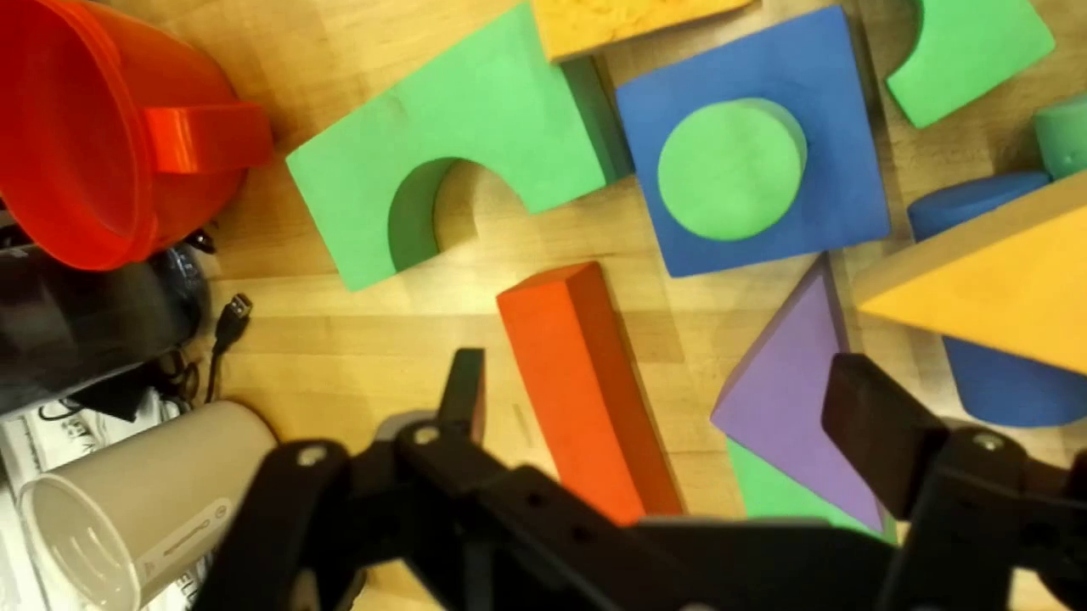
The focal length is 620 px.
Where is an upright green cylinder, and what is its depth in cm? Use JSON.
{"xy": [730, 173], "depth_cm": 17.0}
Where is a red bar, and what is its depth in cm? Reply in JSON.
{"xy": [577, 391], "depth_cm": 27.1}
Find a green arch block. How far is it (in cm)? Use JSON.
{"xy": [475, 111], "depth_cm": 25.1}
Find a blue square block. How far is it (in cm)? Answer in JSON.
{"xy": [836, 204], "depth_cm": 20.1}
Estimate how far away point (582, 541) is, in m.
0.082
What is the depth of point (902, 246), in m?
0.230
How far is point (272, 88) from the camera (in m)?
0.343
